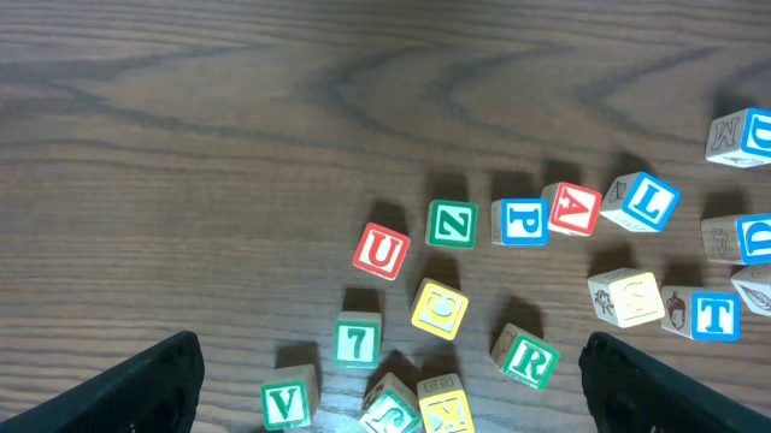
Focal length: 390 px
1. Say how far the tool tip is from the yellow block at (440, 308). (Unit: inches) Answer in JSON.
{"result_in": 6.5}
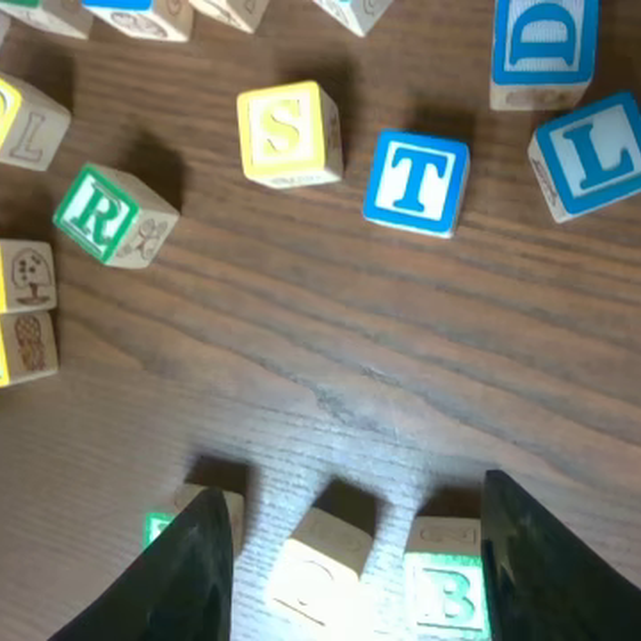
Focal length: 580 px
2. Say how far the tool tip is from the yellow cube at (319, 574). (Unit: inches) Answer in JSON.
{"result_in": 5.1}
